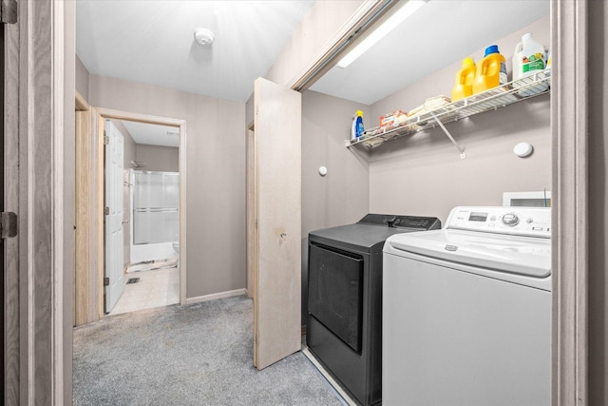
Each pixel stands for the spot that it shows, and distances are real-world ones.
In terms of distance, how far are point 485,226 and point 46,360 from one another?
1902mm

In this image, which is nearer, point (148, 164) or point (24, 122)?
point (24, 122)

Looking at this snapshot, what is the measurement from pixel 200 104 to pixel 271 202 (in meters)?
1.79

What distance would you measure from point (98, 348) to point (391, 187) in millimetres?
2721

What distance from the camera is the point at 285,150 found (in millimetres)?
1764

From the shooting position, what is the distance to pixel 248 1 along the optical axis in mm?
1476

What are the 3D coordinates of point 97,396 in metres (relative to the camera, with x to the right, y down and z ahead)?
(-1.20, 1.12, 1.44)

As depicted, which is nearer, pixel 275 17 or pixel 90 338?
pixel 275 17

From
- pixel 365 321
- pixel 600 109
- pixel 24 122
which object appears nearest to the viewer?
pixel 600 109

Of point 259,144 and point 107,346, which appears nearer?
point 259,144

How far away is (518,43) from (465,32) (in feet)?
0.95

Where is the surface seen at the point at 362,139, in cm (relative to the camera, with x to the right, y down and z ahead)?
(52, -57, 223)

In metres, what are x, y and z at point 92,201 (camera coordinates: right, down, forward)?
(-1.94, -0.02, 2.28)

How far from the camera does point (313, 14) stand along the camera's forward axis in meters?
1.48

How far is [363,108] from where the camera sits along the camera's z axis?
8.40 ft

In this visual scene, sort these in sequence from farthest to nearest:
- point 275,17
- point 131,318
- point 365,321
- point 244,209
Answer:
point 244,209, point 131,318, point 275,17, point 365,321

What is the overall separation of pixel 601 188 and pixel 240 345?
2.16 meters

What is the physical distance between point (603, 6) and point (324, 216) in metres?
1.97

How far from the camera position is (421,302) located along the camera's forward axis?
1.07 metres

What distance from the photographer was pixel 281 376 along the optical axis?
5.29 feet

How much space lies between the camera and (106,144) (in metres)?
2.44

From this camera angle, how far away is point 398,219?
6.47 ft

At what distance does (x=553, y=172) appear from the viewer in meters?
0.45
